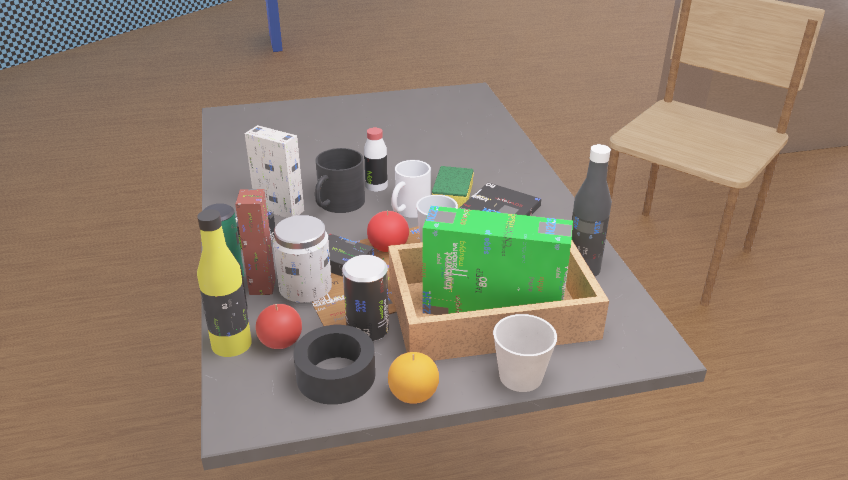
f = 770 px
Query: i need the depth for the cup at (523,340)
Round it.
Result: It's roughly 1.1 m from the lens.
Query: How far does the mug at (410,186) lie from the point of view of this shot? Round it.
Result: The mug at (410,186) sits about 1.4 m away.
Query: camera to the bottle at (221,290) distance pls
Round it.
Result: Roughly 1.1 m from the viewpoint.
